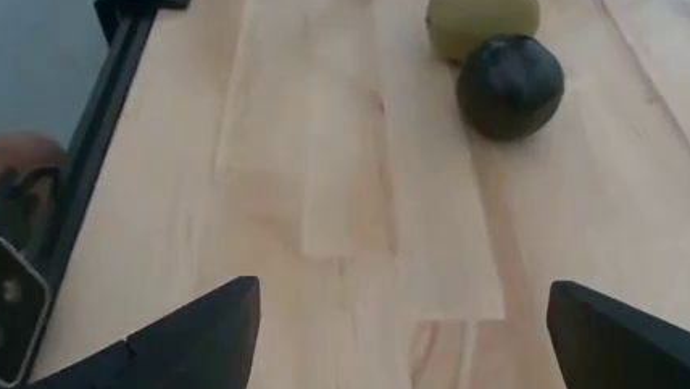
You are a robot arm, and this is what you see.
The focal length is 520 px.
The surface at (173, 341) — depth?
75 millimetres

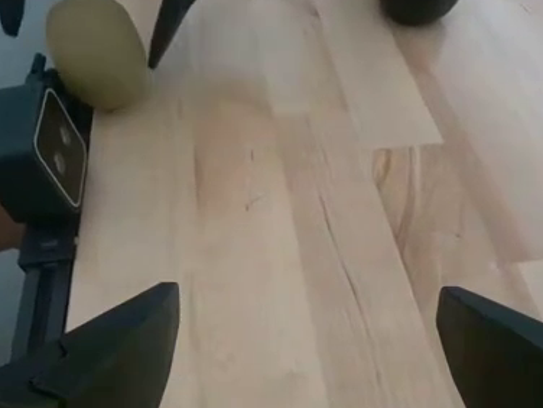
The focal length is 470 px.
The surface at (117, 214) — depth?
231 millimetres

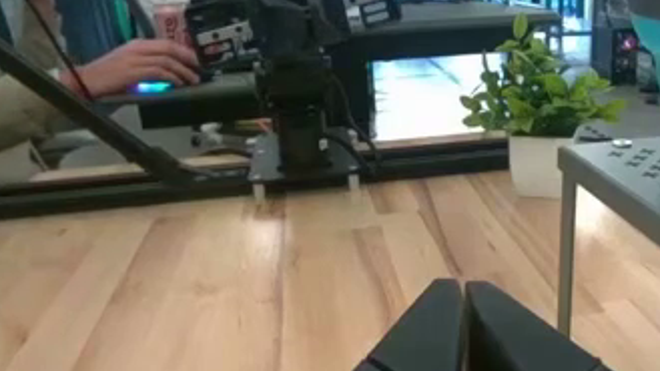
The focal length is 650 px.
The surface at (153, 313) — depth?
521 millimetres

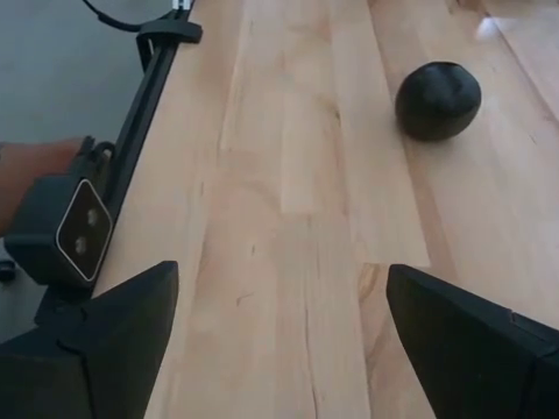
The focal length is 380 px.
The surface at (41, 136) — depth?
1368 millimetres

